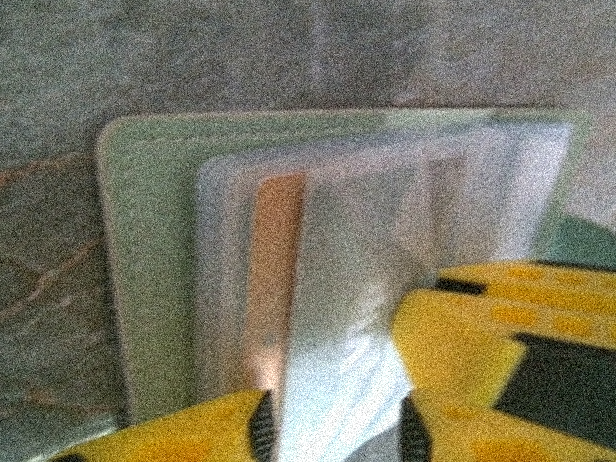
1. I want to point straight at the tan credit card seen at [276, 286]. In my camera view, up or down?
Up
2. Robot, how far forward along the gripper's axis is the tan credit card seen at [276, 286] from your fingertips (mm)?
About 9 millimetres
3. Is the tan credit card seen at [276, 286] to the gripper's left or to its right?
Left
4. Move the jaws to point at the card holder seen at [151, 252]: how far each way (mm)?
32 millimetres left, 36 millimetres up
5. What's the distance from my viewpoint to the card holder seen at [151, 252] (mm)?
About 78 millimetres
